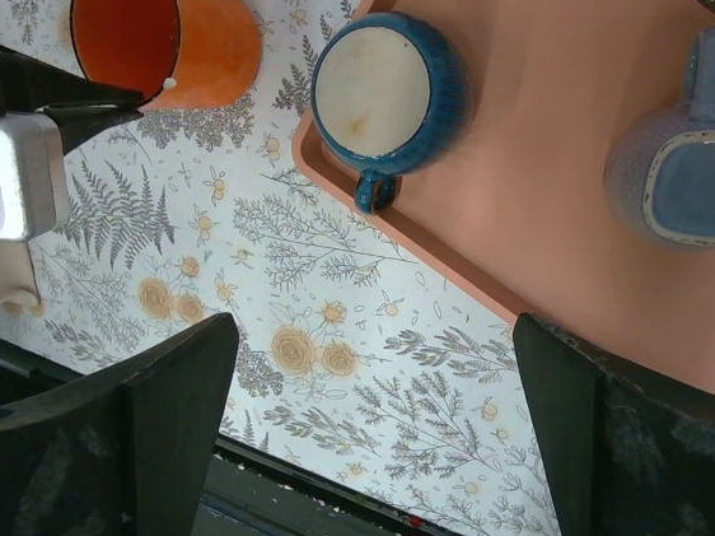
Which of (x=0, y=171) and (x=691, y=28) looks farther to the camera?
(x=691, y=28)

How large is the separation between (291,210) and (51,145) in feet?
0.689

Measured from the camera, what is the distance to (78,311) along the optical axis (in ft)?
1.676

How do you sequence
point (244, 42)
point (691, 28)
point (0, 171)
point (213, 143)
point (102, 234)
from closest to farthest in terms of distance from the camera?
point (0, 171) < point (691, 28) < point (244, 42) < point (213, 143) < point (102, 234)

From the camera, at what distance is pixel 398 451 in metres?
0.391

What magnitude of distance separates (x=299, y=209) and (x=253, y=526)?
0.312 meters

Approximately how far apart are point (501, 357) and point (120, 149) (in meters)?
0.358

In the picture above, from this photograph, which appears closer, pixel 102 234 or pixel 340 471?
pixel 340 471

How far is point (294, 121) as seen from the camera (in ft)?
1.178

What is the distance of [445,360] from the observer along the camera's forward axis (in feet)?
1.164

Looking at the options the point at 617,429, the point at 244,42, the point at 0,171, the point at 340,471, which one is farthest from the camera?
the point at 340,471

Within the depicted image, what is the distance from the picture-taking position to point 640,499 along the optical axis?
0.077 meters

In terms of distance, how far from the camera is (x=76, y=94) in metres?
0.264

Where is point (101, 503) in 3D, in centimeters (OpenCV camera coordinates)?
(-4.1, 3.8, 8.1)

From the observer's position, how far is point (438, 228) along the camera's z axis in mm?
317

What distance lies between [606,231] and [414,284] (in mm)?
130

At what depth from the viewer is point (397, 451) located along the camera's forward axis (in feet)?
1.283

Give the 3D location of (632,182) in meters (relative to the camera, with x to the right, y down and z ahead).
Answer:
(0.113, -0.035, 0.198)

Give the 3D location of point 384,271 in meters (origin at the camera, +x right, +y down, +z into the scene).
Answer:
(0.020, 0.003, 0.358)

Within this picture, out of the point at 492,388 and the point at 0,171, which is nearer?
the point at 0,171

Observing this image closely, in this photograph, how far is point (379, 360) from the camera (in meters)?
0.378

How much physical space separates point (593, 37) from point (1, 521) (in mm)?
299

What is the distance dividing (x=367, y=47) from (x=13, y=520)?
231 millimetres
